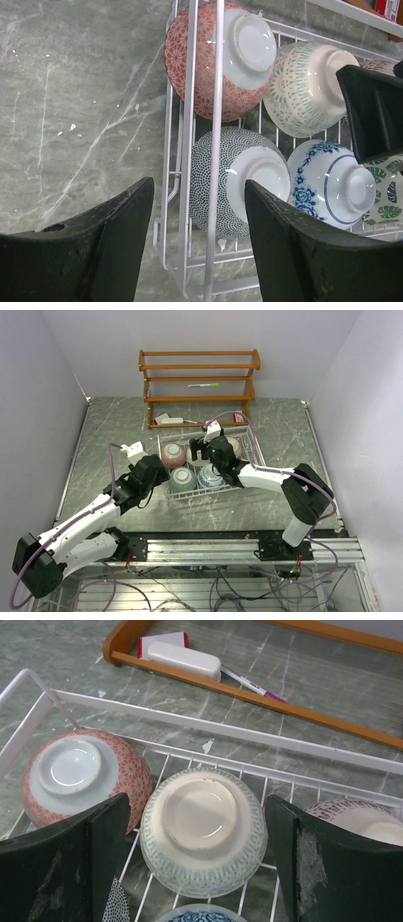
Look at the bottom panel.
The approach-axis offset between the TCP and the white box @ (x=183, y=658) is 24 cm.
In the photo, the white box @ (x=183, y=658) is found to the left of the gripper.
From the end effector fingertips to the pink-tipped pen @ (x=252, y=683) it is 24 cm.
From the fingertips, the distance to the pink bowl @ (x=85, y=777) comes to 10 cm.
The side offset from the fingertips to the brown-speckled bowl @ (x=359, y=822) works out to 12 cm to the right.
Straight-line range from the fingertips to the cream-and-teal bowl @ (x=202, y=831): 3 cm.
